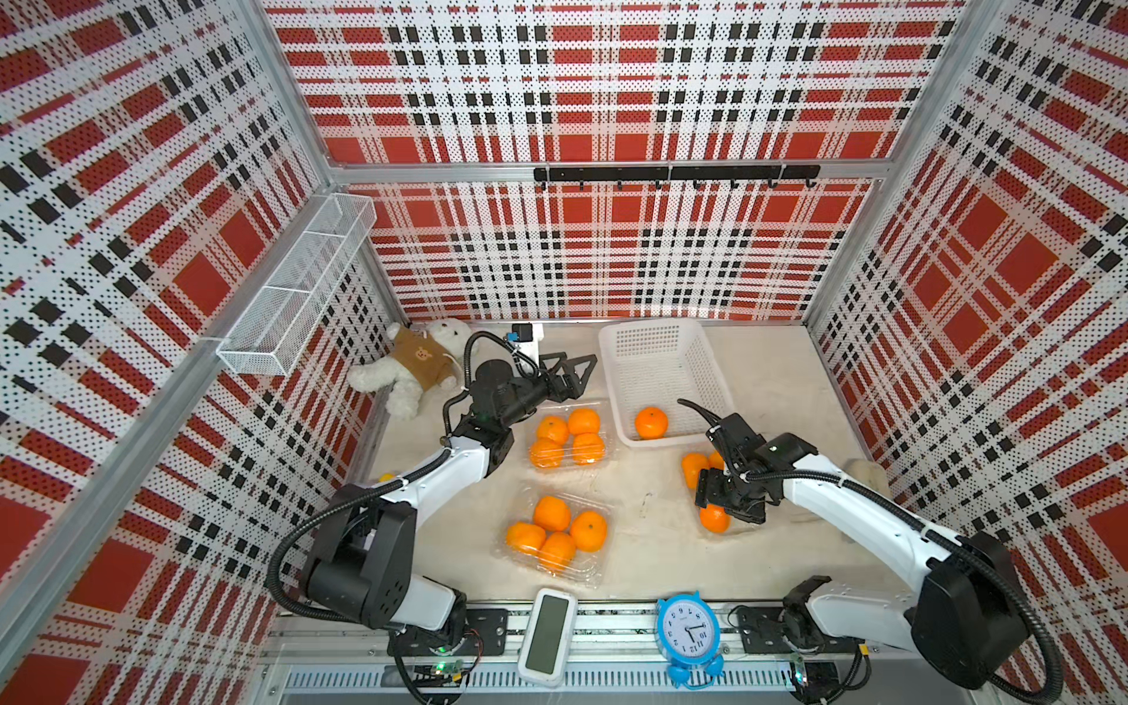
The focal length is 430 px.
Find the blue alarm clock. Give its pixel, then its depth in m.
(690, 627), 0.729 m
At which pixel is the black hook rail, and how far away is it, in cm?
(580, 174), 89.3 cm
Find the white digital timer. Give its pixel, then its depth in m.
(545, 649), 0.695 m
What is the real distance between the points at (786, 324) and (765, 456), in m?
0.79
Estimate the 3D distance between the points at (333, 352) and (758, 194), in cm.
102.2
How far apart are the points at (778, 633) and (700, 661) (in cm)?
15.0
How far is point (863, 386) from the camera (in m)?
1.05
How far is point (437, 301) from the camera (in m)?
1.23
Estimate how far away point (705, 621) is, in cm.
73.8
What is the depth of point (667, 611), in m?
0.75
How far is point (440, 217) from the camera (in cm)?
101.9
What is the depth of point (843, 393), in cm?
113.2
